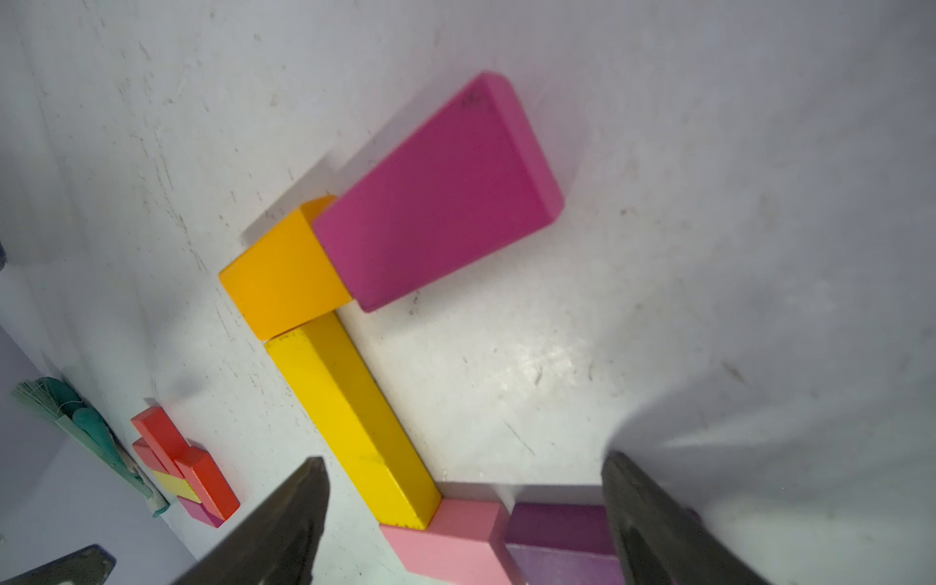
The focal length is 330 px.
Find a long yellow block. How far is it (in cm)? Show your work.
Location: (317, 358)
Edges: (298, 327), (416, 528)
Apparent span = sqrt((416 - 298)**2 + (528 - 327)**2) = 233 px
Real span ~ 8.9 cm
Depth = focal length * real span / apparent span = 330 * 8.9 / 233 = 12.6 cm
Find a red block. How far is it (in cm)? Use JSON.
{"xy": [154, 425], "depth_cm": 27.4}
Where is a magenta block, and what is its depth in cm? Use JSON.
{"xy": [463, 191], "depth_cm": 6.7}
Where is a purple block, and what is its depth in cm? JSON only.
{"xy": [560, 545], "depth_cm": 10.2}
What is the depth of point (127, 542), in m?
0.553
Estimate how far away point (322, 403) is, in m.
0.127
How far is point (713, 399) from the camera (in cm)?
7.7
